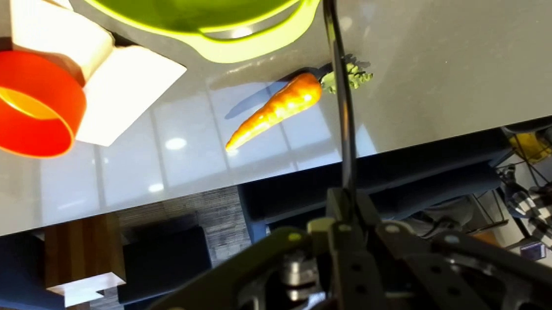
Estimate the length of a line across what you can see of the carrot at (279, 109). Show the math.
Physical size ≈ 13.9 cm
Edge pixels: (227, 150), (317, 80)
Size in the image = √((317 - 227)² + (150 - 80)²) = 114 px
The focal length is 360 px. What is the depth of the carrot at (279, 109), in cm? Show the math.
Depth = focal length × physical size / size in the image = 360 × 13.9 / 114 = 43.9 cm
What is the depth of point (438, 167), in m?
2.079
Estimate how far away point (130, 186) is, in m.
0.564
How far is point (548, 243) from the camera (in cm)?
322.4
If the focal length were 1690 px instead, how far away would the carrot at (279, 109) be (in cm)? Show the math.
Depth = focal length × physical size / size in the image = 1690 × 13.9 / 114 = 206.1 cm
